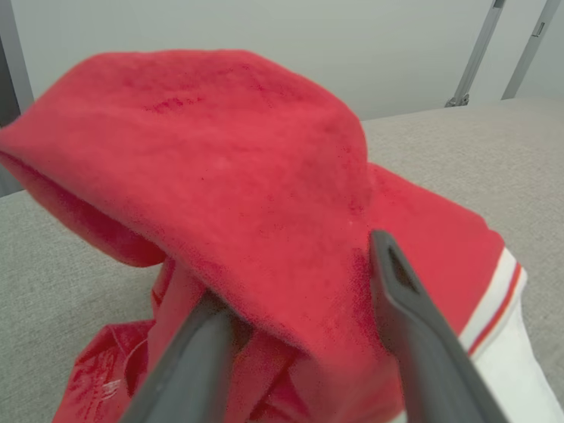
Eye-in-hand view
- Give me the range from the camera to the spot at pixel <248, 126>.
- approximately 10.1 cm
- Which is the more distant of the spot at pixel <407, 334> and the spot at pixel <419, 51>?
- the spot at pixel <419, 51>
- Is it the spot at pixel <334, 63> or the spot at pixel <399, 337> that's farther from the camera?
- the spot at pixel <334, 63>
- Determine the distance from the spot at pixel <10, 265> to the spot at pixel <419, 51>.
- approximately 89.0 cm
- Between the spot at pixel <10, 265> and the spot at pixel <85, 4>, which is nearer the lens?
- the spot at pixel <10, 265>
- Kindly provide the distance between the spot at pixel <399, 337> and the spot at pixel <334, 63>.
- approximately 73.9 cm
